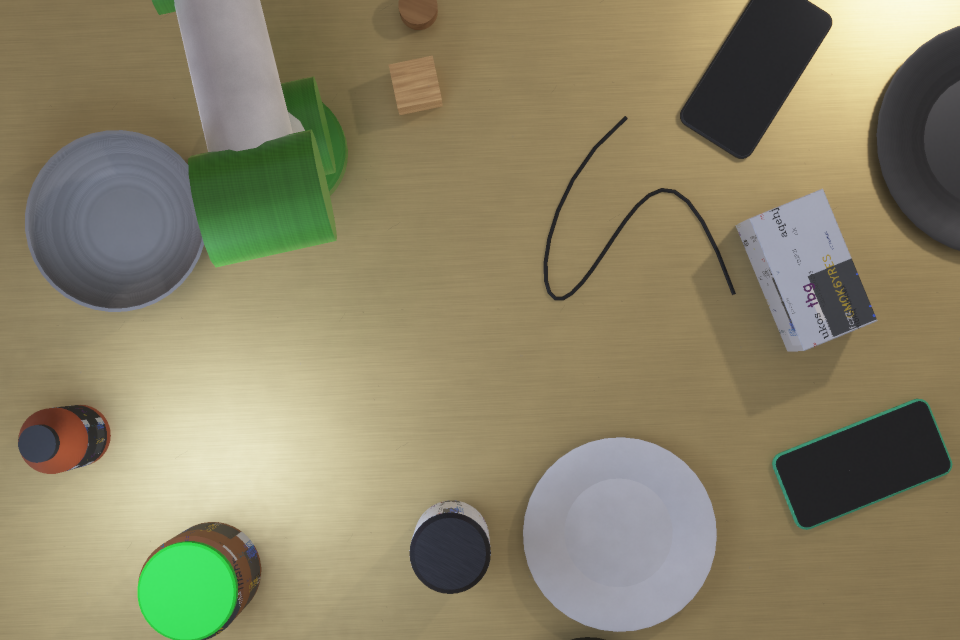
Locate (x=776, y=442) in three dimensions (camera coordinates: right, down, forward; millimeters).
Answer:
(263, 108, 1462)

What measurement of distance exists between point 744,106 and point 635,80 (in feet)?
0.325

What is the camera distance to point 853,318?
139.0 cm

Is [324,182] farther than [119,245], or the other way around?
[119,245]

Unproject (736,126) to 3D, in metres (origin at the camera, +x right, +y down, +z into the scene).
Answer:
(0.227, -0.171, 1.459)

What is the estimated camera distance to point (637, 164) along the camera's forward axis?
4.811ft

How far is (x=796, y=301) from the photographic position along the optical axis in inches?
54.73

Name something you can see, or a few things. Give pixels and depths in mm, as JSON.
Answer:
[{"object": "plate", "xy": [619, 534], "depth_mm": 1455}]

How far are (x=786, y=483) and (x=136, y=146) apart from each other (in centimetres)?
64.1

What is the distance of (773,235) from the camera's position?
1.391 metres

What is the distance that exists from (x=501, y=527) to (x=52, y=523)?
1.299 ft

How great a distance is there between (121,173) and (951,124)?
2.415ft

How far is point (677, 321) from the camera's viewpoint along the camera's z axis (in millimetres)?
1463

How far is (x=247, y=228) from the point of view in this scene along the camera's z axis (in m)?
1.131

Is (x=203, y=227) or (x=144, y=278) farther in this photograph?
(x=144, y=278)

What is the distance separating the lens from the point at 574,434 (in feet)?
4.792

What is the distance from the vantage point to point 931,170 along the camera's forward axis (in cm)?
146.4
